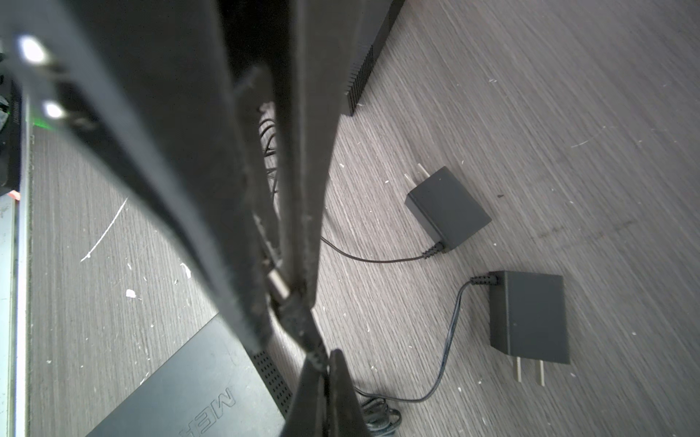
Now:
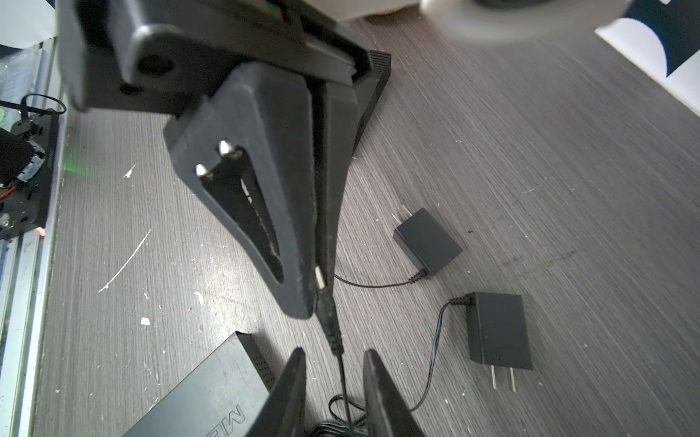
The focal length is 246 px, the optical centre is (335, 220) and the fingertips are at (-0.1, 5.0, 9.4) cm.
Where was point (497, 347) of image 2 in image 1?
[526, 336]
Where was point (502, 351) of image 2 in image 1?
[532, 340]
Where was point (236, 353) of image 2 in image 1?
[223, 333]
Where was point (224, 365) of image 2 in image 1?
[212, 345]
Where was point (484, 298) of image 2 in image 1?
[514, 279]
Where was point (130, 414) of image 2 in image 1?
[122, 387]
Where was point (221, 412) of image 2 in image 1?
[210, 394]
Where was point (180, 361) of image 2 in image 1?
[169, 336]
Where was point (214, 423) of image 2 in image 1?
[203, 405]
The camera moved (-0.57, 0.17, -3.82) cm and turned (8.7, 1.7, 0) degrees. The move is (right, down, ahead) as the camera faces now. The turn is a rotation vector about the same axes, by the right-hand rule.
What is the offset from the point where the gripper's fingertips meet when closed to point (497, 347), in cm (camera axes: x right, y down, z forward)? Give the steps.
Same point in image 1: (526, 336)
Lens distortion: small
Without the rotation = (526, 336) rotated by (-8.7, -1.7, 0) degrees = (531, 382)
Disparity in y = 382 − 347 = 35 px
Pixels from centre = 382 − 220 = 162 px
Depth = (focal length × move down − pixels from centre × move ahead) ÷ disparity = (246 × 0.17 − 162 × (-3.82)) ÷ 35 = (41.82 − (-618.84)) ÷ 35 = 660.66 ÷ 35 = 18.9 cm
Right of the camera ≈ 12.6 cm
Down from the camera ≈ 9.2 cm
From the fingertips = (right, down, depth) − fingertips = (12.6, 9.2, 18.9) − (-0.1, 5.0, 9.4) = (12.7, 4.2, 9.5) cm
Would the fingertips close on that exact spot? no
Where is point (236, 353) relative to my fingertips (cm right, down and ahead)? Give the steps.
Same point in image 1: (223, 333)
Lens distortion: small
Without the rotation = (223, 333) rotated by (-8.7, -1.7, 0) degrees = (204, 384)
Disparity in x = 204 − 236 = -32 px
Pixels from centre = 204 − 335 = -131 px
Depth = (focal length × move right − pixels from centre × move ahead) ÷ disparity = (246 × (-0.57) − (-131) × (-3.82)) ÷ (-32) = (-140.22 − 500.42) ÷ (-32) = -640.64 ÷ (-32) = 20.0 cm
Right of the camera ≈ -8.0 cm
Down from the camera ≈ 10.1 cm
From the fingertips = (right, down, depth) − fingertips = (-8.0, 10.1, 20.0) − (-0.1, 5.0, 9.4) = (-7.9, 5.1, 10.6) cm
Would the fingertips close on that exact spot? no
